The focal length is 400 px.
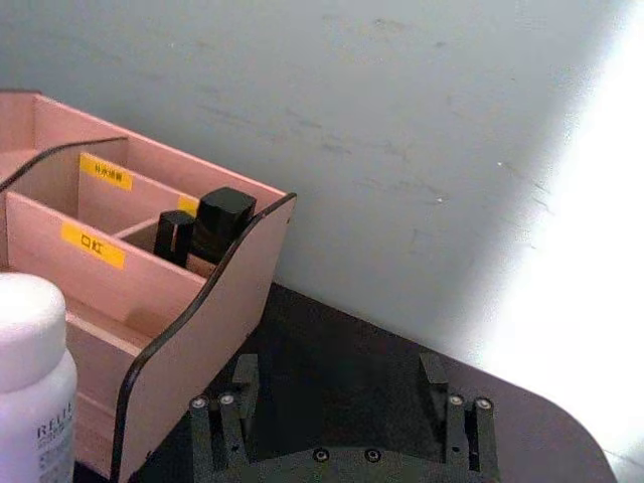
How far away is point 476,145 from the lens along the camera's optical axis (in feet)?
1.200

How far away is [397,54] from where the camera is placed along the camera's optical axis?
35.7 cm

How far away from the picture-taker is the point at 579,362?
1.351 ft

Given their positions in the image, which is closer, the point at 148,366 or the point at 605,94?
the point at 148,366

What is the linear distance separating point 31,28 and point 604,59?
0.583 metres

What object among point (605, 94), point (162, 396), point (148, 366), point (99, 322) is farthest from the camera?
point (605, 94)

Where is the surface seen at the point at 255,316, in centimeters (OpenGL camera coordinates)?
(-5.8, -6.7, -35.7)

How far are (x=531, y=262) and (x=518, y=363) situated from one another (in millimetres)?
120

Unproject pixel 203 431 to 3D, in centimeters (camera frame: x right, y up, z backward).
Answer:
(-3.7, -6.1, -12.6)

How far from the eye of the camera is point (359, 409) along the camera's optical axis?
325 millimetres

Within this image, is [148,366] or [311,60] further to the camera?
[311,60]

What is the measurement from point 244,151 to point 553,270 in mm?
339

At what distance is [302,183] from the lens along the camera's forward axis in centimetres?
42.5

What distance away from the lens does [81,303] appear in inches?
11.00

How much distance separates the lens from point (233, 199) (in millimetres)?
260

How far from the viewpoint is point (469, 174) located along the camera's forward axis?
0.377 m

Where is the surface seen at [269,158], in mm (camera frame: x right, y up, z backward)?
(-54, 89, -425)

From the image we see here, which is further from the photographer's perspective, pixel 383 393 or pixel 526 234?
pixel 526 234

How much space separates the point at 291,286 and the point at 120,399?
293 mm

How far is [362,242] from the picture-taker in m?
0.429

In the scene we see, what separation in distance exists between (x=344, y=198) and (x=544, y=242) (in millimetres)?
200

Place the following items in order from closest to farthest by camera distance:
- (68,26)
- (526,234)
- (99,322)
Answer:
(99,322)
(526,234)
(68,26)

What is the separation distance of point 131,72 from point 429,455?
47.7cm
